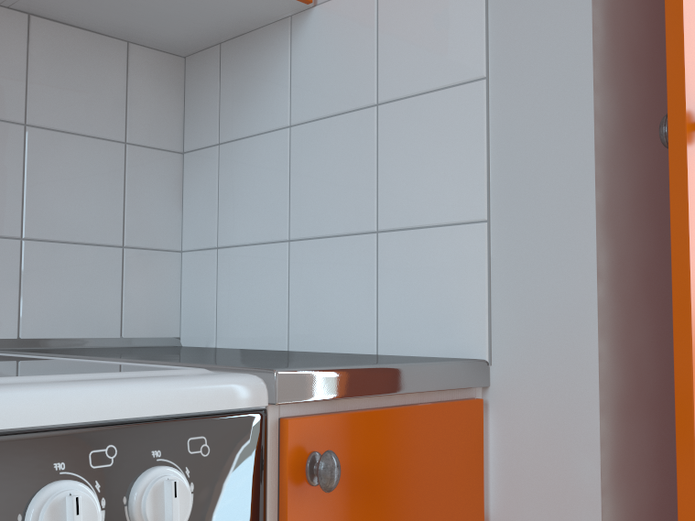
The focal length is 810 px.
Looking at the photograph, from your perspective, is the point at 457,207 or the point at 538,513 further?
the point at 457,207

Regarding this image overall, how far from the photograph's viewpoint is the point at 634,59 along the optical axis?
1.05 meters

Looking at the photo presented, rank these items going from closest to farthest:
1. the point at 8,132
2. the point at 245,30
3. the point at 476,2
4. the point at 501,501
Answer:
the point at 501,501 < the point at 476,2 < the point at 8,132 < the point at 245,30

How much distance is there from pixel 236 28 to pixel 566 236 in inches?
28.2

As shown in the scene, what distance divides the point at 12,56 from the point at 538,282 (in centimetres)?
90

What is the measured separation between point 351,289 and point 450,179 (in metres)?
0.23

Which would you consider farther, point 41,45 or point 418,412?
point 41,45

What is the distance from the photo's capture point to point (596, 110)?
3.17 ft

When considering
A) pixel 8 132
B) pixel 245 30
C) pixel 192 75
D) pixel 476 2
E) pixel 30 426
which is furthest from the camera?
pixel 192 75

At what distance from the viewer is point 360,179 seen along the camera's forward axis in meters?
1.20

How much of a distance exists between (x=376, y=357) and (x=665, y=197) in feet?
1.44

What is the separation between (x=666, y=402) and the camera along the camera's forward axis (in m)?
1.07

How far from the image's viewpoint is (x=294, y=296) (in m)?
1.28

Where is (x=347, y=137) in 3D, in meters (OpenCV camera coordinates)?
(0.00, -0.18, 1.23)

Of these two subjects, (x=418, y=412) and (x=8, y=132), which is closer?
(x=418, y=412)

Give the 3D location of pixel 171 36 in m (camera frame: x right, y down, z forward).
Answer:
(-0.31, -0.40, 1.42)

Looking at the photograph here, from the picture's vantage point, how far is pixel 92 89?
1.39 metres

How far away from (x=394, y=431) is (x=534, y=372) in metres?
0.21

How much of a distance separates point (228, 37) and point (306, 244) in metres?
0.43

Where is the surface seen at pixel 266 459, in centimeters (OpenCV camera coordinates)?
(-8, 19, 76)

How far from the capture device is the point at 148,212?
1.46 metres

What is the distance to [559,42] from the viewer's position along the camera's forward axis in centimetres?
100

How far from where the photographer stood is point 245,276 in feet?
4.49
